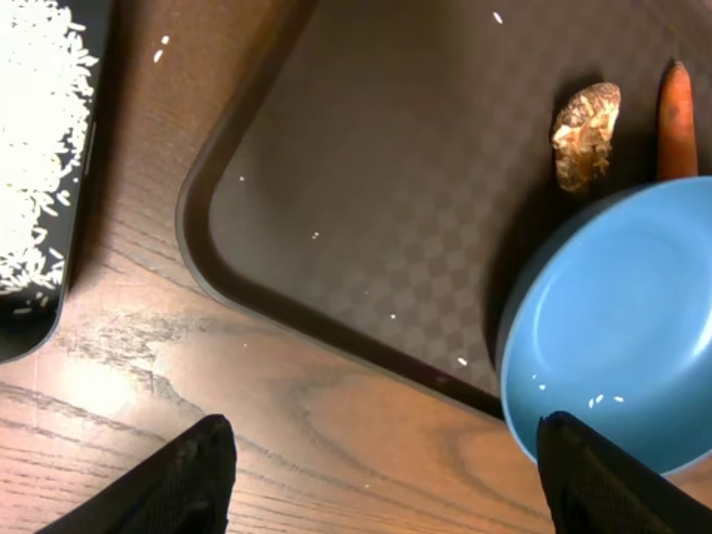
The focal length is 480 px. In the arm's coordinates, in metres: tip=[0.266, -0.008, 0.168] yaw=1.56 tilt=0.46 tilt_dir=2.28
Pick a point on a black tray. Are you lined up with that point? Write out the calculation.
Black tray: pixel (373, 206)
Spot straight below the gripper: (272, 280)
Gap right in the image ~ 0.057 m
Gap up in the image ~ 0.040 m
Image right, in the arm's axes = (cos(yaw), sin(yaw)) = (cos(1.56), sin(1.56)) = (0.011, 1.000)
Image up, in the arm's axes = (-sin(yaw), cos(yaw)) = (-1.000, 0.011)
Move = gap right * image right + gap up * image up = 0.057 * (0.011, 1.000) + 0.040 * (-1.000, 0.011) = (-0.039, 0.057) m
New position = tip + move = (0.266, -0.008) + (-0.039, 0.057) = (0.227, 0.049) m
Distance to move = sqrt((-0.039)**2 + 0.057**2) = 0.069 m
Lined up (within 0.02 m)? 0.069 >= 0.02, so no
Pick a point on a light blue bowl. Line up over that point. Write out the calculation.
Light blue bowl: pixel (659, 312)
Spot straight below the gripper: (272, 280)
Gap right in the image ~ 0.260 m
Gap up in the image ~ -0.033 m
Image right, in the arm's axes = (cos(yaw), sin(yaw)) = (cos(1.56), sin(1.56)) = (0.011, 1.000)
Image up, in the arm's axes = (-sin(yaw), cos(yaw)) = (-1.000, 0.011)
Move = gap right * image right + gap up * image up = 0.260 * (0.011, 1.000) + (-0.033) * (-1.000, 0.011) = (0.036, 0.260) m
New position = tip + move = (0.266, -0.008) + (0.036, 0.260) = (0.302, 0.252) m
Distance to move = sqrt(0.036**2 + 0.260**2) = 0.262 m
Already lined up (within 0.02 m)? 0.262 >= 0.02, so no
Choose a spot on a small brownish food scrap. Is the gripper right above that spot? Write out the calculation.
Small brownish food scrap: pixel (583, 128)
Spot straight below the gripper: (272, 280)
Gap right in the image ~ 0.179 m
Gap up in the image ~ 0.086 m
Image right, in the arm's axes = (cos(yaw), sin(yaw)) = (cos(1.56), sin(1.56)) = (0.011, 1.000)
Image up, in the arm's axes = (-sin(yaw), cos(yaw)) = (-1.000, 0.011)
Move = gap right * image right + gap up * image up = 0.179 * (0.011, 1.000) + 0.086 * (-1.000, 0.011) = (-0.084, 0.180) m
New position = tip + move = (0.266, -0.008) + (-0.084, 0.180) = (0.182, 0.172) m
Distance to move = sqrt((-0.084)**2 + 0.180**2) = 0.199 m
Lined up (within 0.02 m)? 0.199 >= 0.02, so no
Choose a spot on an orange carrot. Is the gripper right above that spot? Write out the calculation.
Orange carrot: pixel (675, 103)
Spot straight below the gripper: (272, 280)
Gap right in the image ~ 0.255 m
Gap up in the image ~ 0.107 m
Image right, in the arm's axes = (cos(yaw), sin(yaw)) = (cos(1.56), sin(1.56)) = (0.011, 1.000)
Image up, in the arm's axes = (-sin(yaw), cos(yaw)) = (-1.000, 0.011)
Move = gap right * image right + gap up * image up = 0.255 * (0.011, 1.000) + 0.107 * (-1.000, 0.011) = (-0.104, 0.256) m
New position = tip + move = (0.266, -0.008) + (-0.104, 0.256) = (0.162, 0.248) m
Distance to move = sqrt((-0.104)**2 + 0.256**2) = 0.276 m
Lined up (within 0.02 m)? 0.276 >= 0.02, so no
